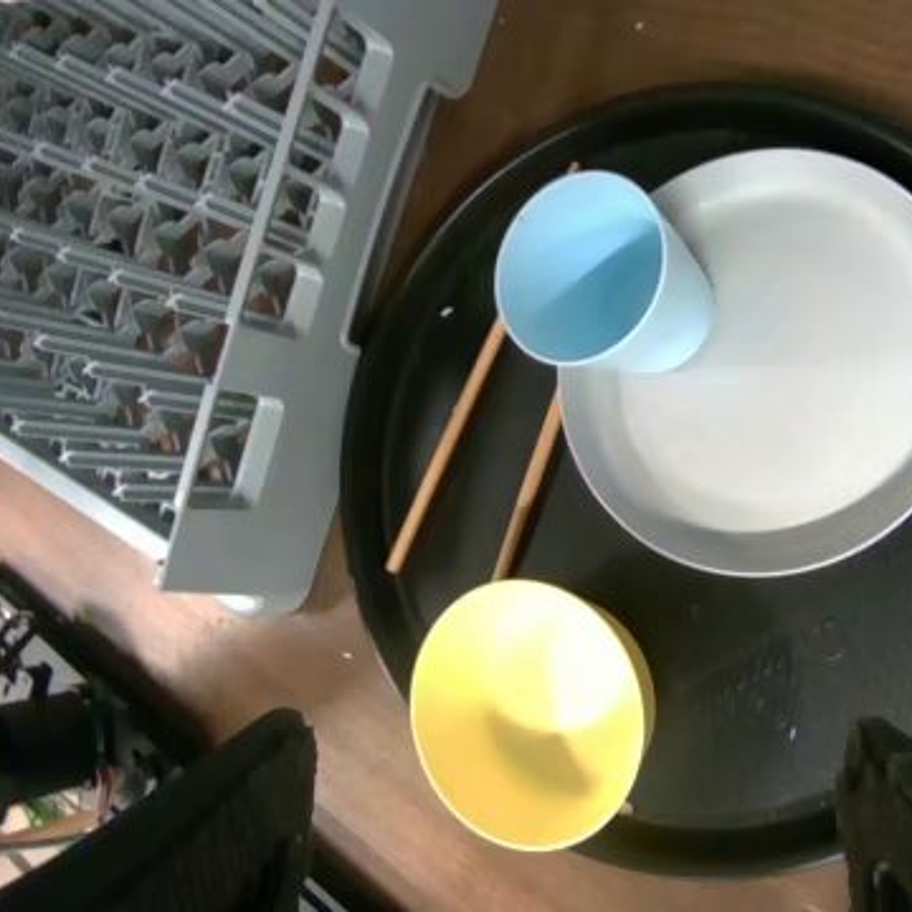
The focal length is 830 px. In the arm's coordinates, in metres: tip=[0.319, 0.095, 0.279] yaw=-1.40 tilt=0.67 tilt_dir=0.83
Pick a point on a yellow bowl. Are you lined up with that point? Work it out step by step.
Yellow bowl: pixel (530, 695)
Spot straight below the gripper: (863, 587)
Error right in the picture ≈ -0.161 m
Error up in the picture ≈ -0.061 m
Picture right, in the arm's axes = (cos(yaw), sin(yaw)) = (cos(-1.40), sin(-1.40)) = (0.170, -0.985)
Picture up, in the arm's axes = (-sin(yaw), cos(yaw)) = (0.985, 0.170)
Move = error right · picture right + error up · picture up = -0.161 · (0.170, -0.985) + (-0.061) · (0.985, 0.170) = (-0.087, 0.148) m
Goal = tip + move = (0.319, 0.095) + (-0.087, 0.148) = (0.232, 0.243) m
Distance to move = √((-0.087)² + 0.148²) = 0.172 m
Lined up (within 0.02 m)? 0.172 ≥ 0.02, so no
